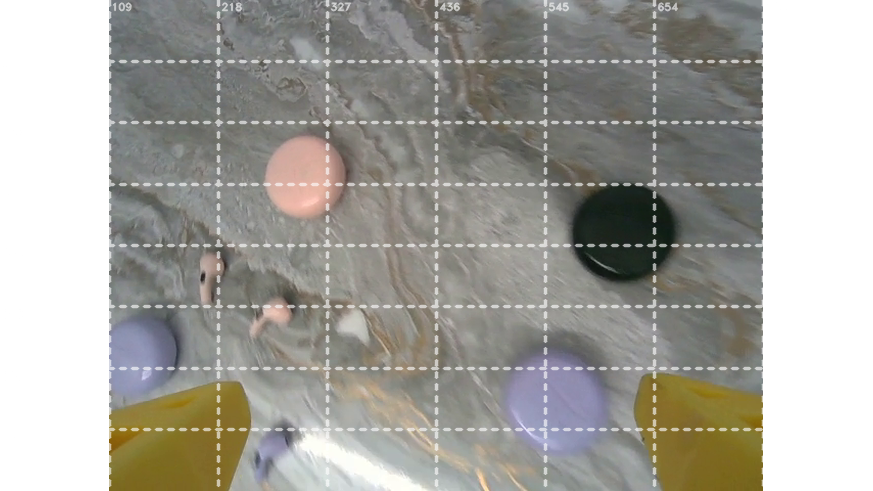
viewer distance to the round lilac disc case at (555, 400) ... 0.19 meters
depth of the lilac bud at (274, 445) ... 0.23 meters
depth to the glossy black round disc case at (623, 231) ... 0.19 meters
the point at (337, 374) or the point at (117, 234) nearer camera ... The point at (337, 374)
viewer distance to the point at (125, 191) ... 0.28 meters
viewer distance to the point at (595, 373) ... 0.19 meters
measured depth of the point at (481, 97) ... 0.23 meters
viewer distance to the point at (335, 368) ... 0.24 meters
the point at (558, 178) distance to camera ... 0.22 meters
